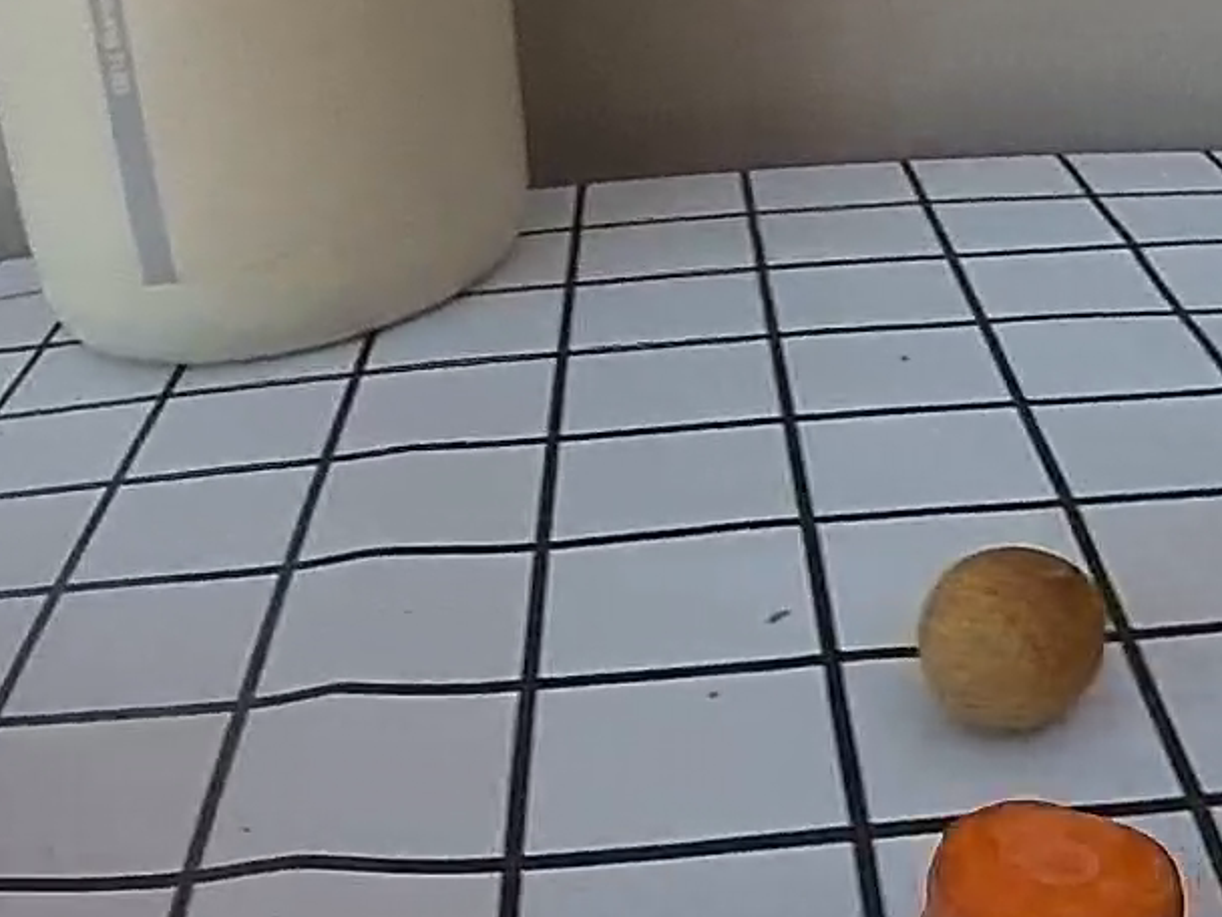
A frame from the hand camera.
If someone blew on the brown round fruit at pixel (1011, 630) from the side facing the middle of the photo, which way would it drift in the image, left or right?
right
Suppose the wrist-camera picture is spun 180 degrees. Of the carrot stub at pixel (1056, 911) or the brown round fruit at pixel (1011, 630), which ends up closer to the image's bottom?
the brown round fruit
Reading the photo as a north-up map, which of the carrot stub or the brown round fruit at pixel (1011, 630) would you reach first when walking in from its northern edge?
the brown round fruit
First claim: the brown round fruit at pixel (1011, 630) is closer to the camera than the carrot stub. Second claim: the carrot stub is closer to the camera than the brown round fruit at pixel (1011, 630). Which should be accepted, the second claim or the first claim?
the second claim
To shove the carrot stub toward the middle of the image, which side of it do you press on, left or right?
right
